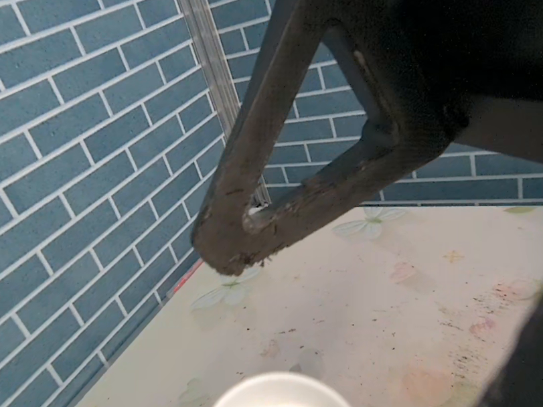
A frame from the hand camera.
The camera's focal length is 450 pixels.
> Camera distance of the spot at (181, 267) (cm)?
76.4 centimeters.
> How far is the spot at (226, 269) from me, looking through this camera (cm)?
11.3 centimeters.
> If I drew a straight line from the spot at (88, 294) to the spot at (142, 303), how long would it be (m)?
0.098 meters.
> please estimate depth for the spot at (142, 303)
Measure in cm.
69.5 centimeters.
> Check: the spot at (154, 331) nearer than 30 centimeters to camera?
No.
